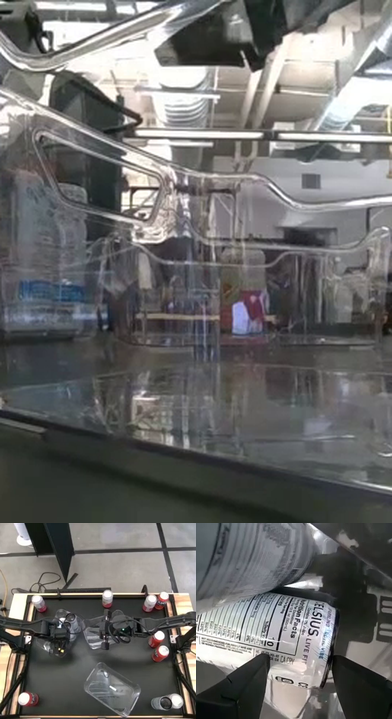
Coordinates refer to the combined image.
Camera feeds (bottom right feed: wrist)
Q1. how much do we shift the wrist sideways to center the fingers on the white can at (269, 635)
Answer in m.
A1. 0.017 m left

